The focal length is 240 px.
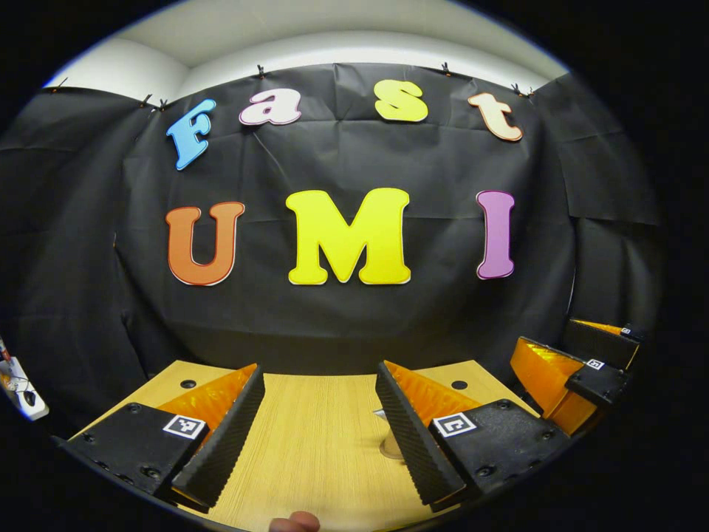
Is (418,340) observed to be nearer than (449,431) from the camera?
No

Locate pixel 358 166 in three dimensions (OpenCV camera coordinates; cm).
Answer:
(1.6, -27.0, 52.2)

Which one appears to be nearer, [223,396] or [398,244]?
[223,396]

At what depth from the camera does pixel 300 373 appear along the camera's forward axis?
0.562 m

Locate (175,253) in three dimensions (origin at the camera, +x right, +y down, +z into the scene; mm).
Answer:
(-466, -40, 490)

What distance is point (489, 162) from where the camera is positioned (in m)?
0.516

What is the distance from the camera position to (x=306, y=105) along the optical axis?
492mm

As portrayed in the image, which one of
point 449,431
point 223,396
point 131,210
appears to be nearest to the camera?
point 449,431

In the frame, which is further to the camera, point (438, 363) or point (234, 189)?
point (438, 363)

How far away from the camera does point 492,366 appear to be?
0.635m

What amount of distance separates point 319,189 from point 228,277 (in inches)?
12.78

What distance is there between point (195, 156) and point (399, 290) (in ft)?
2.259

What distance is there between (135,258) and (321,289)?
567 millimetres

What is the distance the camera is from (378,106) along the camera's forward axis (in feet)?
1.665

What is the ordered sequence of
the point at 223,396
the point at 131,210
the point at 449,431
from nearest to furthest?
the point at 449,431 → the point at 223,396 → the point at 131,210

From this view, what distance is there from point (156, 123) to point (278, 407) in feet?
3.547

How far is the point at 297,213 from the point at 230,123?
1.290 ft

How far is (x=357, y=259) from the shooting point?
21.31 inches

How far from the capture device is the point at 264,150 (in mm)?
495

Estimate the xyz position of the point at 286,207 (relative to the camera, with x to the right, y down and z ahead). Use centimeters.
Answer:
(-15.5, -15.6, 51.4)

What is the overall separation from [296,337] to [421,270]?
35.6 centimetres

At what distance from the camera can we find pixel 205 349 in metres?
0.523

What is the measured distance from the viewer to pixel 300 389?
0.499 meters
